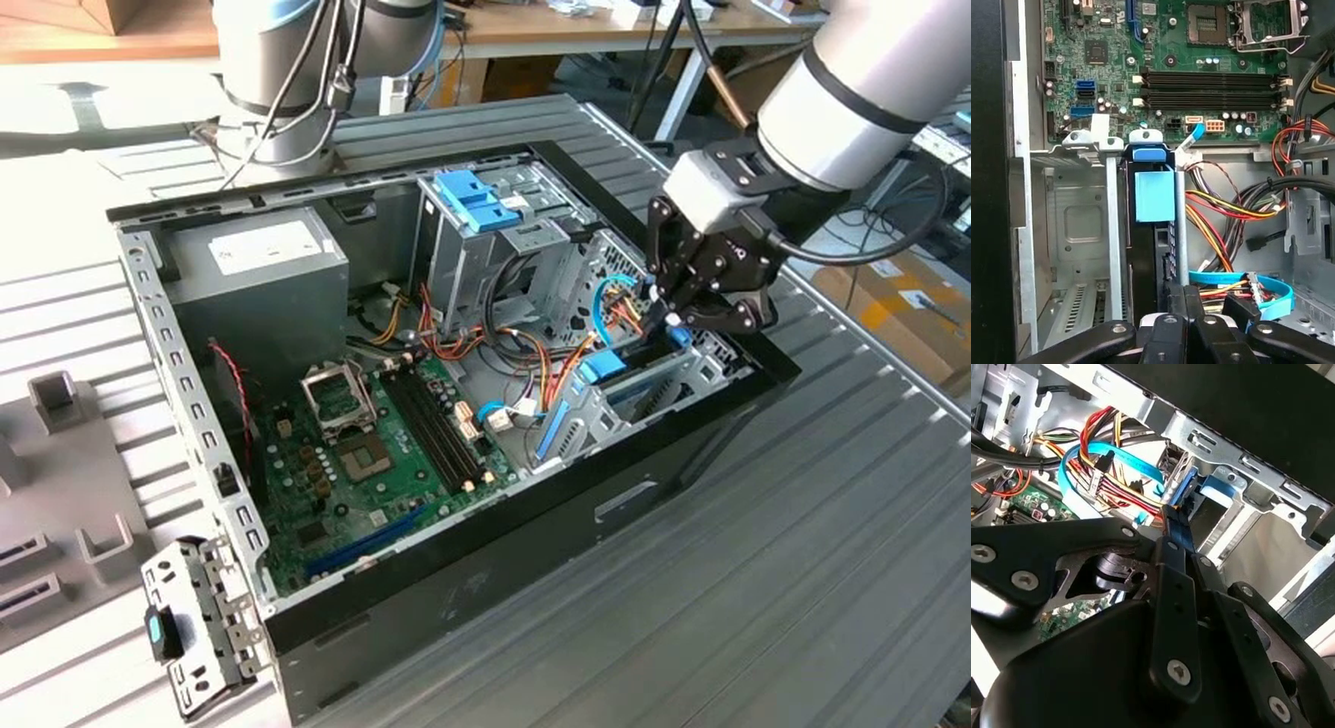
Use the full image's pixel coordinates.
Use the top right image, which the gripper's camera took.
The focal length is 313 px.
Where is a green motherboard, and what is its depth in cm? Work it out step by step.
Position in the image: (1172, 55)
Endpoints: (1044, 64), (1286, 64)
Size in the image = 1286 - 1044 = 242 px
Physical size ≈ 23.8 cm
Distance = focal length × physical size / size in the image = 313 × 23.8 / 242 = 30.8 cm
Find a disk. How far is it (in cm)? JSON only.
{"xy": [1147, 260], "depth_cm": 16.4}
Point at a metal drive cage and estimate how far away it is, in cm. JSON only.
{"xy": [1069, 223], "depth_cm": 30.2}
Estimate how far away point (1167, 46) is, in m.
0.303
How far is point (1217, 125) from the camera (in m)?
0.302
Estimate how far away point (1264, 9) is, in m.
0.315
